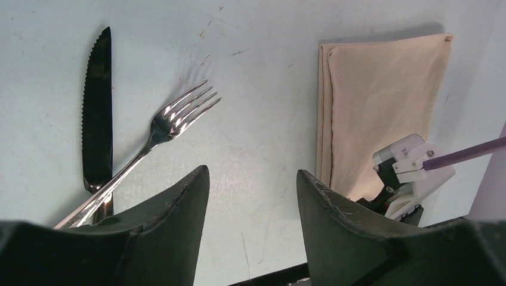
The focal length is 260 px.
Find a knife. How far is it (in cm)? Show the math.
Location: (97, 100)
Opposite edges: (96, 40), (96, 190)
Size in the image = 190 - 40 = 150 px
Physical size ~ 11.1 cm
Depth = focal length * physical size / size in the image = 260 * 11.1 / 150 = 19.2 cm
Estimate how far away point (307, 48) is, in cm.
26.3
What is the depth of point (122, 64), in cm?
18.6
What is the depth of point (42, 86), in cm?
16.7
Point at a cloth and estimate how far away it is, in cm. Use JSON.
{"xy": [380, 77], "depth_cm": 33.4}
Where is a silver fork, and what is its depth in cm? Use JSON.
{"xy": [171, 122], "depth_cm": 21.6}
